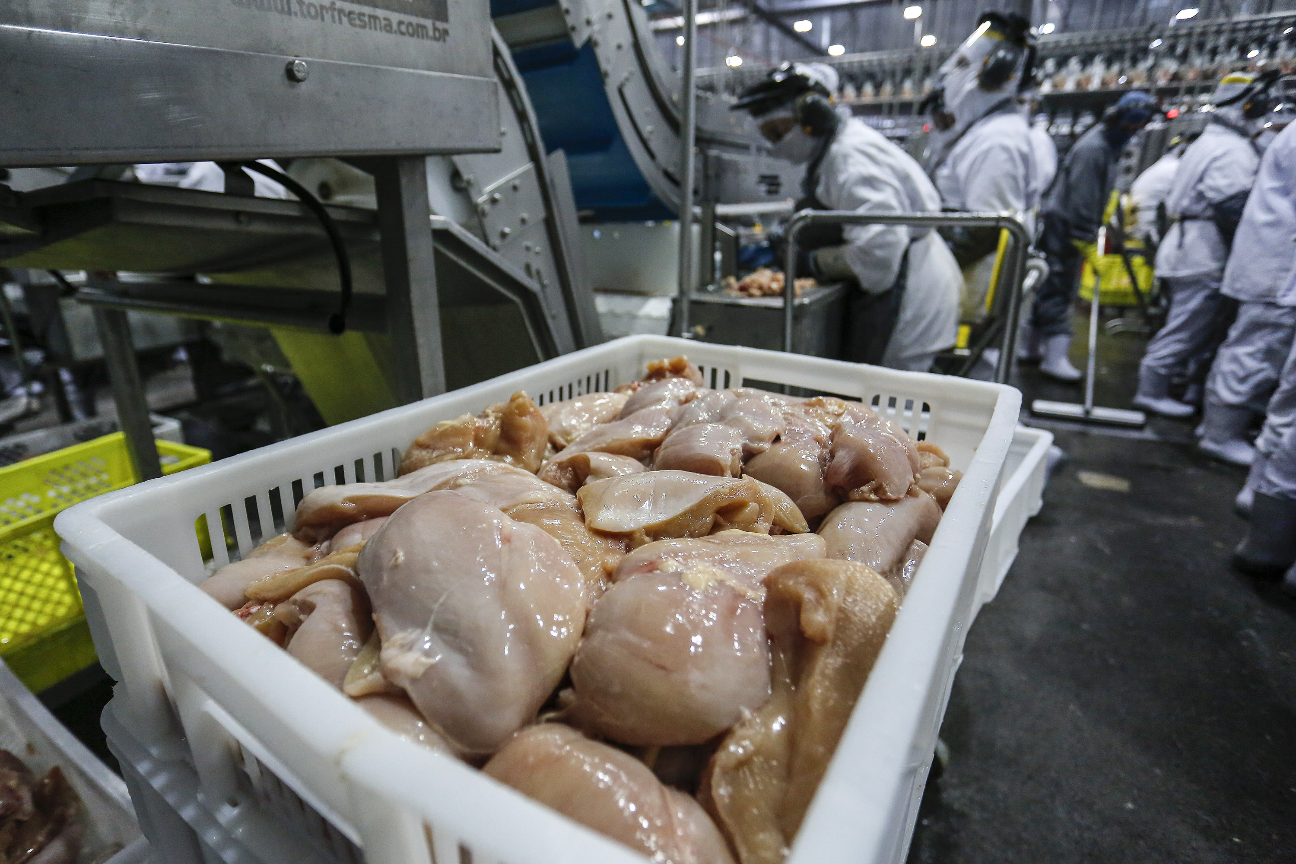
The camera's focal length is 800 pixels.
Camera-to-black hose range, in m?
Answer: 0.89 m
Looking at this photo, is the skinless chicken breast seen at <471, 615> or the white plastic crate seen at <1015, 505> farther from where the picture was taken?
Answer: the white plastic crate
i need the depth for the face shield seen at <979, 78>
(Unit: m)
Answer: 2.15 m
How far does the surface at <892, 329> lie from the point of view of this shot, in m?
Answer: 1.81 m
Of the surface at <991, 177> and the surface at <941, 325>, which has the smaller depth?
Answer: the surface at <941, 325>
I want to know how far the surface at <1016, 46> is from the camera. (Unit: m)
Answer: 2.10 m
How distant is the black hose seen at <328, 230> from the white plastic crate seen at <1015, 505>, in m?
Answer: 0.90 m
